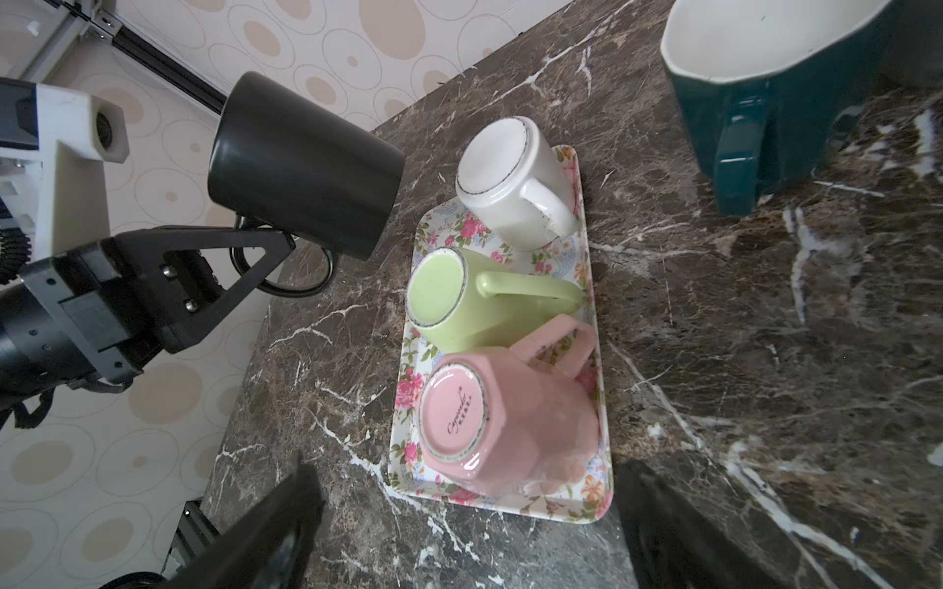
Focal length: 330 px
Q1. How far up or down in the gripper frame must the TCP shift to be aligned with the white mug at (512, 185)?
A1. Up: 1.7 inches.

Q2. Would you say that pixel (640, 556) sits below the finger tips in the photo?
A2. Yes.

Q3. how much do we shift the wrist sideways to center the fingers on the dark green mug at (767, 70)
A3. Right: 4.8 inches.

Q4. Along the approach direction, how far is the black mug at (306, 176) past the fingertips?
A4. Approximately 5.3 inches.

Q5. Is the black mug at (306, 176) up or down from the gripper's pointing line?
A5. Up.

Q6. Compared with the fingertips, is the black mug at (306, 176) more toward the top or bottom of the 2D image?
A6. Top.

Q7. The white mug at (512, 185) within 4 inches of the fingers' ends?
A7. No.

